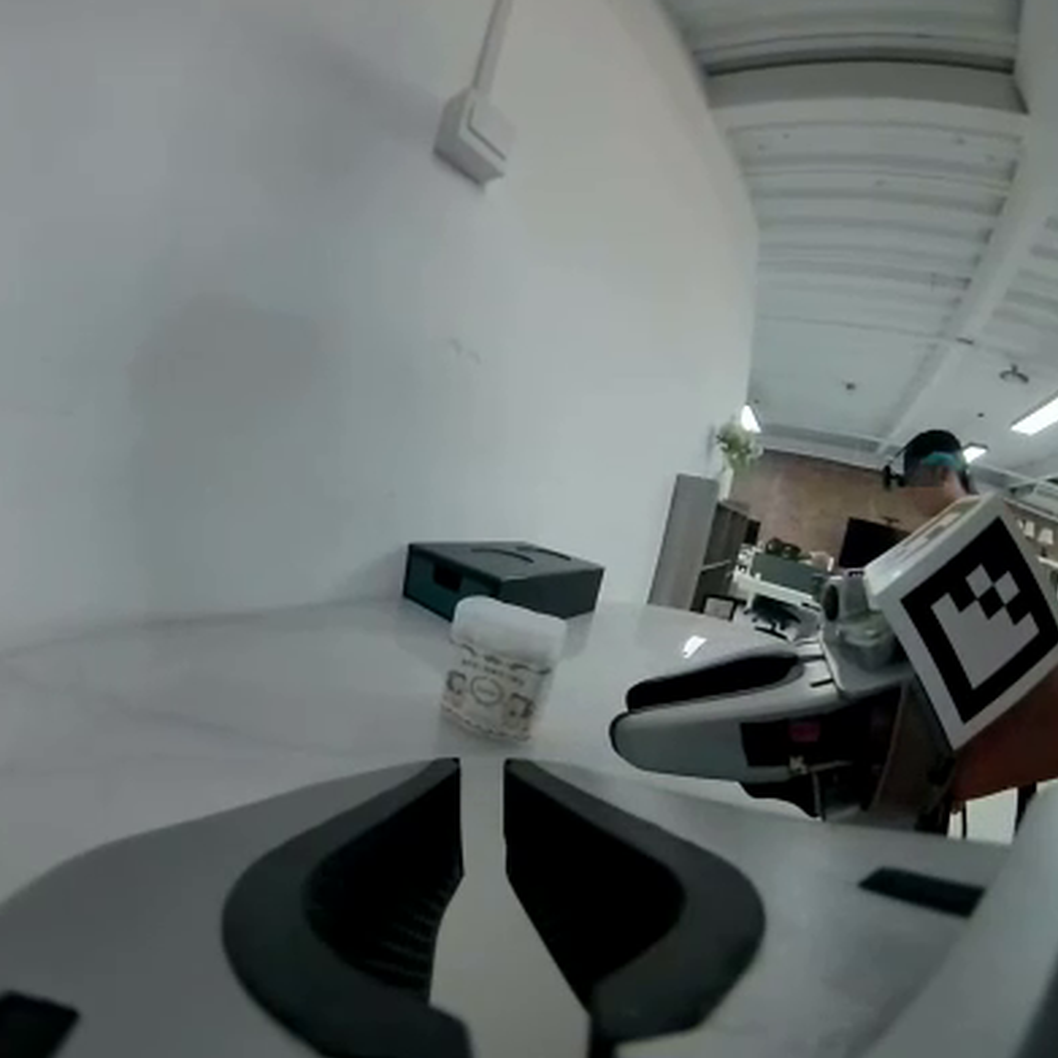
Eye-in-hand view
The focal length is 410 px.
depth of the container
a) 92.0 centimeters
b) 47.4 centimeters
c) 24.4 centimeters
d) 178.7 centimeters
c)
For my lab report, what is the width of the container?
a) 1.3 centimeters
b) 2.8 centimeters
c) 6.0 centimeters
c)
